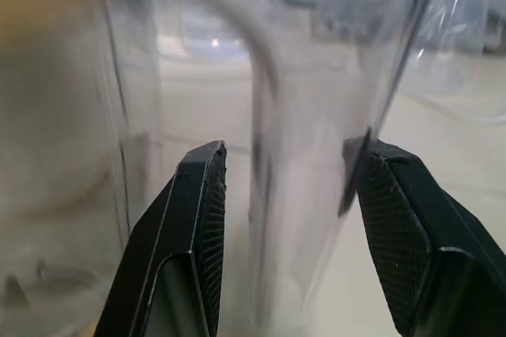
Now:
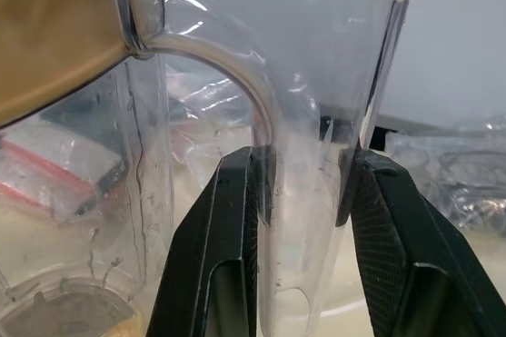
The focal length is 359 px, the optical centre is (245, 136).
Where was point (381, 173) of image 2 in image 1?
on the gripper
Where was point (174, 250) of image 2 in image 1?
on the gripper
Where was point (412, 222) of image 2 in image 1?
on the gripper
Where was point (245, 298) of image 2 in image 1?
on the gripper
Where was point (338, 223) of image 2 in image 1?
on the gripper
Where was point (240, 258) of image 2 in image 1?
on the gripper
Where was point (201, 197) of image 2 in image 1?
on the gripper
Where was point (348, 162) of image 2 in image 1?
on the gripper
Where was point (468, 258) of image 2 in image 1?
on the gripper
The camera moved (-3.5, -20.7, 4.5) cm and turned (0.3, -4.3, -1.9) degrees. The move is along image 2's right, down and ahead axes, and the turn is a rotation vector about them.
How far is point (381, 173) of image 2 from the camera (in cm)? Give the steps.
Same point in image 1: it moves with the camera, so can't triangulate
Estimated depth ≈ 7.5 cm
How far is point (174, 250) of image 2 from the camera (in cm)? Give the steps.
Same point in image 1: it moves with the camera, so can't triangulate
Estimated depth ≈ 6.2 cm
